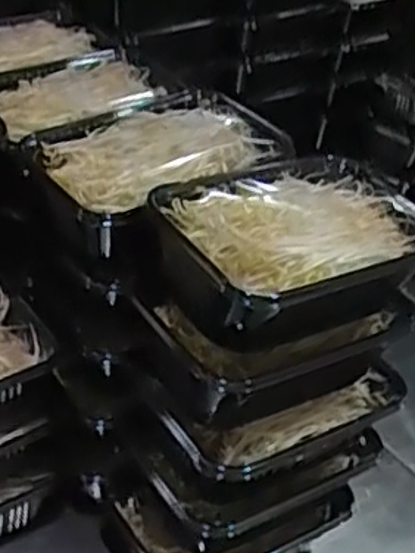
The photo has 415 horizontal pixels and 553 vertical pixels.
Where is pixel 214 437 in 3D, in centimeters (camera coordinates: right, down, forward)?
(0.4, 10.9, 56.7)

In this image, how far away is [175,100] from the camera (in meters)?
0.659

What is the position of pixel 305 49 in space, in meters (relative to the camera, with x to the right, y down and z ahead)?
(0.137, -0.321, 1.181)

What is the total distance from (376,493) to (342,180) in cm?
31.8

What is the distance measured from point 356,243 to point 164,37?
0.600 m

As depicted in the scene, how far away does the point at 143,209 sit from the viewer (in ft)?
1.739

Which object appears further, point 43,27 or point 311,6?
point 311,6

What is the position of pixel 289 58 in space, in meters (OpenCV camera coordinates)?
(0.113, -0.304, 1.162)

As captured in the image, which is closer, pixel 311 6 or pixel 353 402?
pixel 353 402

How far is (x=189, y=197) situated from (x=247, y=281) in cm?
7.7

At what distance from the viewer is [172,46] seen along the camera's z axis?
41.27 inches

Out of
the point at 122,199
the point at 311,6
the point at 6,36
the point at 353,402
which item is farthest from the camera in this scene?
the point at 311,6

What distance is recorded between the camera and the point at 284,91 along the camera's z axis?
1196 millimetres

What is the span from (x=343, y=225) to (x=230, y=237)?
0.075 meters

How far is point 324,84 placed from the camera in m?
1.263

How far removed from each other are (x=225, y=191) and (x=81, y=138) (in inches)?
5.03

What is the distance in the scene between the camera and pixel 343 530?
0.732 meters

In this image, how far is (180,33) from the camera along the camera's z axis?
3.425ft

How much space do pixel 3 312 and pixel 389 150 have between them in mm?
694

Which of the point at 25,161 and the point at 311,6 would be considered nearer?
the point at 25,161

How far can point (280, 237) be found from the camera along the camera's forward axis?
508 mm

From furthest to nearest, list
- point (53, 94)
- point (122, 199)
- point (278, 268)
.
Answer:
point (53, 94) > point (122, 199) > point (278, 268)

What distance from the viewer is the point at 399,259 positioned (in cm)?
52.3
